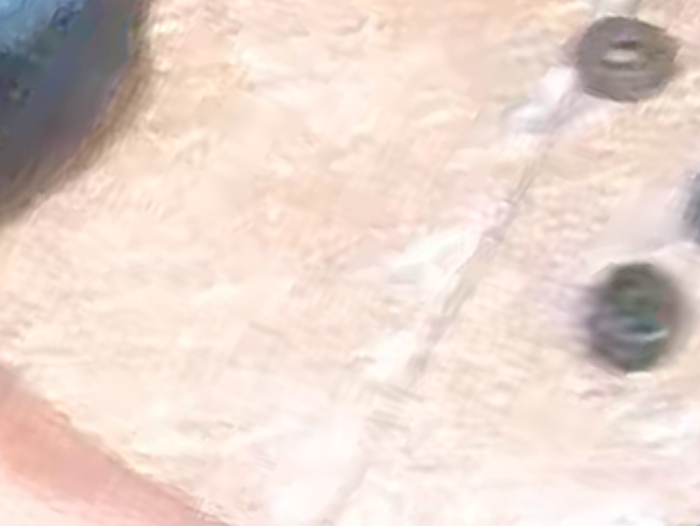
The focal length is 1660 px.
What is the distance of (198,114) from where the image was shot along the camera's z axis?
0.46 metres

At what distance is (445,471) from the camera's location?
0.39m

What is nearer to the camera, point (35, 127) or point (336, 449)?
point (336, 449)

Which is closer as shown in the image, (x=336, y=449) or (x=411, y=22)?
(x=336, y=449)

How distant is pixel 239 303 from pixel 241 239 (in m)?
0.02

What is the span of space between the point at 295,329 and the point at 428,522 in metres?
0.06

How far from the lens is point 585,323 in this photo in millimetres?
406

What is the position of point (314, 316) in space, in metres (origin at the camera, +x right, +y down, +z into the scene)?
(-0.009, 0.013, 0.416)

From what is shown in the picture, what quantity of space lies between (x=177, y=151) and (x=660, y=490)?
0.518ft

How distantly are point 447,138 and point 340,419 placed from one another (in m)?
0.09

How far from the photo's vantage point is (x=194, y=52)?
0.47 meters

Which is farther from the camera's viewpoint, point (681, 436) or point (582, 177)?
point (582, 177)

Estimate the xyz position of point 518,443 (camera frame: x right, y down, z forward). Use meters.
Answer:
(0.040, 0.043, 0.394)

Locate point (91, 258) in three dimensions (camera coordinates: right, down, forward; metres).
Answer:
(-0.066, -0.001, 0.426)

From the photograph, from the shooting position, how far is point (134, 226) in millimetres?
432

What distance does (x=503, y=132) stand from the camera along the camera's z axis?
44.5cm

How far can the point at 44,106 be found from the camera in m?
0.44

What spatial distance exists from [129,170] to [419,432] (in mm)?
110

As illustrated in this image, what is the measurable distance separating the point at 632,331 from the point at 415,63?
105 mm

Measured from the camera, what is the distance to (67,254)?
42.6cm

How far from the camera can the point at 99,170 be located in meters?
0.44
